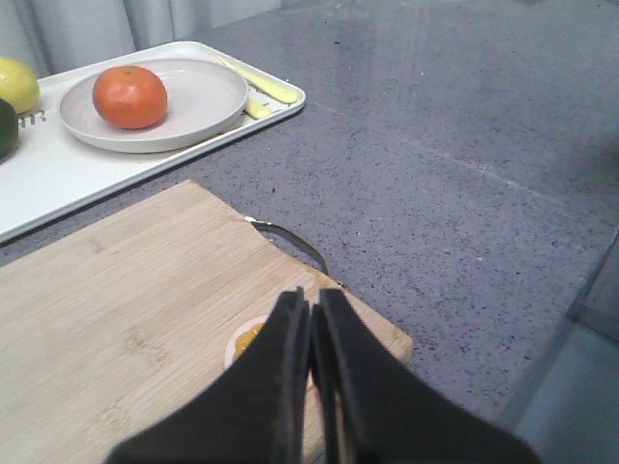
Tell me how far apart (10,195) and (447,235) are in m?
0.376

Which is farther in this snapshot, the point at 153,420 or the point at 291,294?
the point at 153,420

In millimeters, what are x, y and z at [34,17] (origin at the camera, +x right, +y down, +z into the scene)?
(-359, -250, 620)

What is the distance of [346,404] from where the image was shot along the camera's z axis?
73mm

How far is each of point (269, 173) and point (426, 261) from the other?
0.567ft

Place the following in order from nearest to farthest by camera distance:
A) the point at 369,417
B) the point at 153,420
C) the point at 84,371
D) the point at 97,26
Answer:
the point at 369,417 → the point at 153,420 → the point at 84,371 → the point at 97,26

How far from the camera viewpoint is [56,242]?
354 millimetres

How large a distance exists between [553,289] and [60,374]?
32.2 centimetres

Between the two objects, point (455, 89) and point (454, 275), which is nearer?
point (454, 275)

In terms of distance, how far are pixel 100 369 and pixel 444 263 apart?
0.793 feet

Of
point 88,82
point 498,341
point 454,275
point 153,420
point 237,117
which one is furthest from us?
point 88,82

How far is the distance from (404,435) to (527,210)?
1.268ft

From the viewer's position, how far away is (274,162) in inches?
18.32

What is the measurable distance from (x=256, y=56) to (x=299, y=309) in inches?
24.59

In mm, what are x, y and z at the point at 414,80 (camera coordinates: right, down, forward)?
(134, -167, 611)

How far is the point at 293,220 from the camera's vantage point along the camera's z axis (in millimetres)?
397

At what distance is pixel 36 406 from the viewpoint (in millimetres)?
254

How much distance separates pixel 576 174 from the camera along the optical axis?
0.447 m

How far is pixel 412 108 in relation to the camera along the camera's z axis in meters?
0.551

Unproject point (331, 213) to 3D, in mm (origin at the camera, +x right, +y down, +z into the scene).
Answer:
(18, 2, 404)

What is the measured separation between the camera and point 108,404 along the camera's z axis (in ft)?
0.839

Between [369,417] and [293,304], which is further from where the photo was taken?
[293,304]

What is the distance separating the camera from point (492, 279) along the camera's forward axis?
34.5 cm
